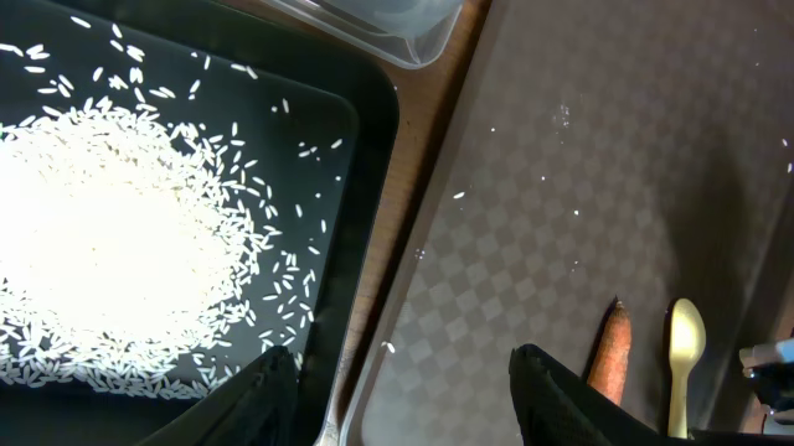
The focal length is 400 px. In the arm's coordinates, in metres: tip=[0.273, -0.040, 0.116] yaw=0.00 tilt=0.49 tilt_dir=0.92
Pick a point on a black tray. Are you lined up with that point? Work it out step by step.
Black tray: at (360, 124)
Spot straight below the gripper: (326, 272)
Gap right in the image ≈ 0.017 m
Gap up in the image ≈ 0.076 m
Image right, in the arm's axes = (cos(yaw), sin(yaw)) = (cos(0.00), sin(0.00)) = (1.000, 0.000)
Image up, in the arm's axes = (-sin(yaw), cos(yaw)) = (0.000, 1.000)
Move = gap right × image right + gap up × image up = 0.017 × (1.000, 0.000) + 0.076 × (0.000, 1.000) = (0.017, 0.076) m
Target = tip + move = (0.273, -0.040) + (0.017, 0.076) = (0.290, 0.036) m
Distance to move = √(0.017² + 0.076²) = 0.078 m
Lined up (within 0.02 m)? 0.078 ≥ 0.02, so no
